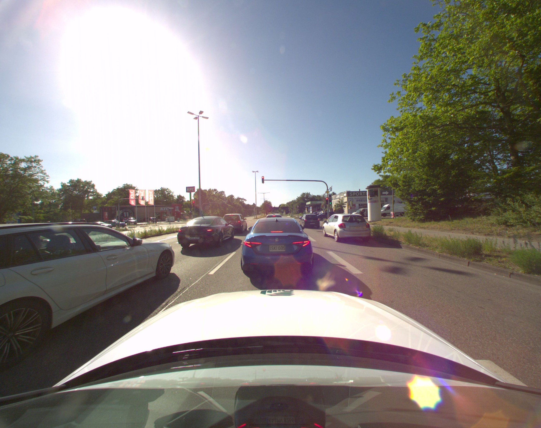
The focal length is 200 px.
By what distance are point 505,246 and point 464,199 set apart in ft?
30.0

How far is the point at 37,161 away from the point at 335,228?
31.3 m

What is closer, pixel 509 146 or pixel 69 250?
pixel 69 250

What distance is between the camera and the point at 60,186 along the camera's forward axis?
73.9 metres

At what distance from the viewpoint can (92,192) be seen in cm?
7871

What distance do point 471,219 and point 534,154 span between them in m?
3.92

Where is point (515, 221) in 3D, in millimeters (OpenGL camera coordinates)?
(10634, -371, -8940)

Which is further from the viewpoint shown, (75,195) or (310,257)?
(75,195)

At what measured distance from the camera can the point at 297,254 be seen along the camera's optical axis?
15.1 feet

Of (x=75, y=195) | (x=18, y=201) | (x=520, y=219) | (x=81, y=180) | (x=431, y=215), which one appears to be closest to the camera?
(x=520, y=219)

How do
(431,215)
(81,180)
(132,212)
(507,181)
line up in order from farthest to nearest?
(81,180) → (132,212) → (431,215) → (507,181)

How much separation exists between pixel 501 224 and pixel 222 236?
13.6 metres

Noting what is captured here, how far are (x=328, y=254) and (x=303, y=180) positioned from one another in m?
18.2

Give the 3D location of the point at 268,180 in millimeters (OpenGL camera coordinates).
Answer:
(-671, 3973, -24856)

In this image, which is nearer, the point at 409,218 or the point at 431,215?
the point at 431,215

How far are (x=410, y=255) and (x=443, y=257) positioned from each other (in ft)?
2.92

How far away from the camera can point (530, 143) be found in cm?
1020

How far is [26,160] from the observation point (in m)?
21.6

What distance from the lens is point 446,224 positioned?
1225 centimetres

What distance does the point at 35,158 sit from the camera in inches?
854

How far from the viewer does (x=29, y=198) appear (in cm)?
2258

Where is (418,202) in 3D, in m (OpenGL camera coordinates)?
(10.86, 0.75, -15.21)

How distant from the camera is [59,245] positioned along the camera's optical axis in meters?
3.81
